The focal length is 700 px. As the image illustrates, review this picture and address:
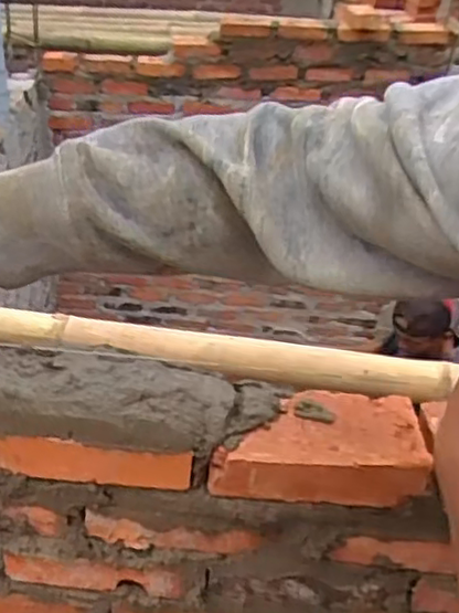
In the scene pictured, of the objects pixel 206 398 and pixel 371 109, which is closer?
pixel 371 109

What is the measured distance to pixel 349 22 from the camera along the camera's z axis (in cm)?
224.5

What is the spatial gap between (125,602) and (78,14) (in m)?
2.53

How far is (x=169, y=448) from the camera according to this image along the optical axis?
51.9 cm

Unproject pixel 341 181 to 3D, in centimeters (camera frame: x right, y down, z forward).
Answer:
(4.9, -5.7, 32.3)

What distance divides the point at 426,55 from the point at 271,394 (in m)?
2.12

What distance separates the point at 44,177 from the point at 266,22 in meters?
2.13

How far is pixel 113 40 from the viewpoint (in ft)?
8.94

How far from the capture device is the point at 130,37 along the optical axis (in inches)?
108.22

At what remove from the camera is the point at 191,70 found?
93.88 inches

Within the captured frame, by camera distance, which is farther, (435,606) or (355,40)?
(355,40)

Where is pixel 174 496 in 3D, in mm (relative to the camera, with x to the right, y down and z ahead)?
(-44, 147, 549)

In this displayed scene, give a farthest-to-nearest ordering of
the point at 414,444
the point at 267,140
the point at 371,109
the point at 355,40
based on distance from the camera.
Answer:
the point at 355,40 > the point at 414,444 > the point at 267,140 > the point at 371,109

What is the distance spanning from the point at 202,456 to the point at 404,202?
30.0 cm

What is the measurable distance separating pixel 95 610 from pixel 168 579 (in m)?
0.09

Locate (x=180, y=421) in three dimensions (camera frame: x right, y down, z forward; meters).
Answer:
(-0.038, 0.085, 0.525)

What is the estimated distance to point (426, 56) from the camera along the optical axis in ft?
7.85

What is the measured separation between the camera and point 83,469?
532 millimetres

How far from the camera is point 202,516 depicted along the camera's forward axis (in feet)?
1.83

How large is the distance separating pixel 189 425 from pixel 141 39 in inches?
99.68

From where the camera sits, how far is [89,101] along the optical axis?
2526 mm

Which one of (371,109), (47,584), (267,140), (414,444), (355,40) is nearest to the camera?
(371,109)

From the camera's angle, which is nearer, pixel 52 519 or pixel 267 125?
pixel 267 125
